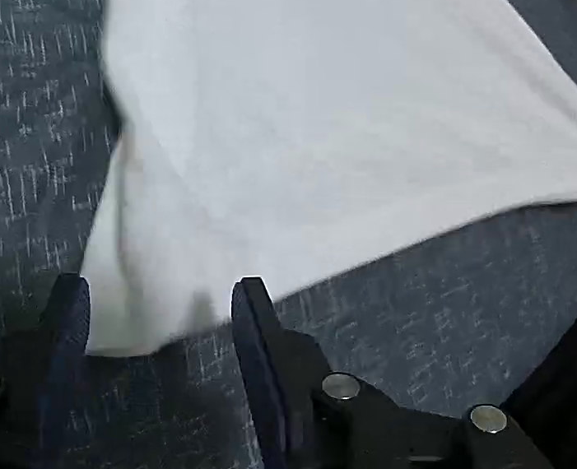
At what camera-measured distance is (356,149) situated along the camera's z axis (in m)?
0.250

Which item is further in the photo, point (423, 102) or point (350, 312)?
point (423, 102)

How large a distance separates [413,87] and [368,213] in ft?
0.305

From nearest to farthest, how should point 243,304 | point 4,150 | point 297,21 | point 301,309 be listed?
1. point 243,304
2. point 4,150
3. point 301,309
4. point 297,21

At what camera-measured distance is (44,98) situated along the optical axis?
17.0 cm

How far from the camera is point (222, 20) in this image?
0.225m

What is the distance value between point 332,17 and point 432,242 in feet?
0.453

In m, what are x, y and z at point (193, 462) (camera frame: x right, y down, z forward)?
(-0.031, 0.086, 0.176)

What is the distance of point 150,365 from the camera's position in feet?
0.568

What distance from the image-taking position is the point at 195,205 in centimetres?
19.5

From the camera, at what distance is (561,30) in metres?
0.556

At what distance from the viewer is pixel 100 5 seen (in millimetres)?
191

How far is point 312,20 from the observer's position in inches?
10.26

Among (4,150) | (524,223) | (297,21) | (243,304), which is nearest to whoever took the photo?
(243,304)

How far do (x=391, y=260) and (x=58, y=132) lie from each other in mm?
171

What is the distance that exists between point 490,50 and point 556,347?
0.239 m

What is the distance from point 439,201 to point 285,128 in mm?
103

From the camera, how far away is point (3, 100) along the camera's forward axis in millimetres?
160

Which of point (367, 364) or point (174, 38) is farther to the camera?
point (367, 364)

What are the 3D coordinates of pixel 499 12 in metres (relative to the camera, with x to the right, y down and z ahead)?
(0.187, -0.172, 0.375)

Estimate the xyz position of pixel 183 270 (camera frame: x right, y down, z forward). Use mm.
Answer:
(-38, 13, 185)

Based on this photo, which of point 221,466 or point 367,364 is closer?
point 221,466

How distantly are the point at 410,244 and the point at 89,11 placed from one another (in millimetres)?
195
